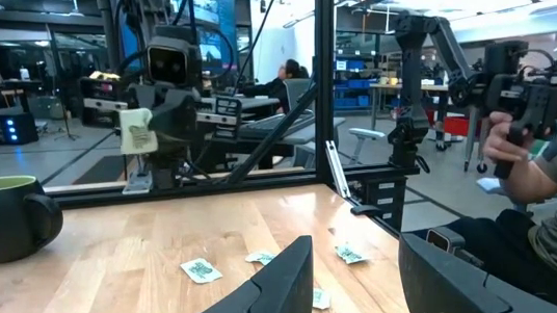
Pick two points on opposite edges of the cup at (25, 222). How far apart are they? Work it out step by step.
Physical span ≈ 11.5 cm
Edges: (25, 176), (25, 256)
Span in the image = 256 - 176 = 80 px
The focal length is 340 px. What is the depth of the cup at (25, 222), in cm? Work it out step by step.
Depth = focal length · physical span / span in the image = 340 · 11.5 / 80 = 48.9 cm
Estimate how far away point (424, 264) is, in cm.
8.4
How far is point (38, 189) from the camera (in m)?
0.479
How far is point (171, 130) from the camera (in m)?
0.391
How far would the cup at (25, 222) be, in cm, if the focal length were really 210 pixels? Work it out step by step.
Depth = focal length · physical span / span in the image = 210 · 11.5 / 80 = 30.2 cm
